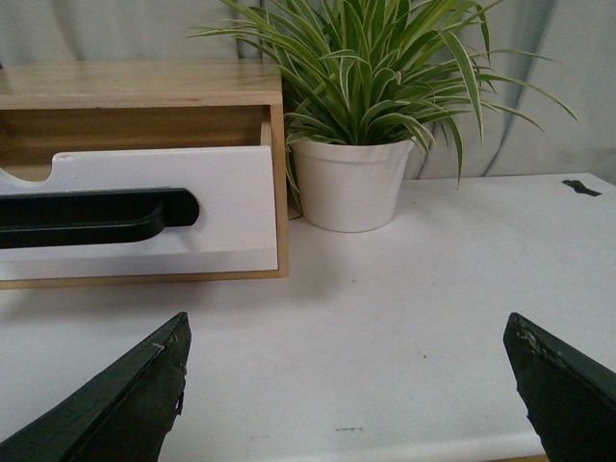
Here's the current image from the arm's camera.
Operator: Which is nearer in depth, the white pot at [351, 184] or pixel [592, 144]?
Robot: The white pot at [351, 184]
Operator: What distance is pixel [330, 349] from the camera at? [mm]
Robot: 357 millimetres
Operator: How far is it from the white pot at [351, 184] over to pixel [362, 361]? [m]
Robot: 0.229 metres
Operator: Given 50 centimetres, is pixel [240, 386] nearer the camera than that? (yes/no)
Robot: Yes
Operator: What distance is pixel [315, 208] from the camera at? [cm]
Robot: 53.5 centimetres
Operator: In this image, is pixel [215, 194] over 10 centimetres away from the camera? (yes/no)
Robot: Yes
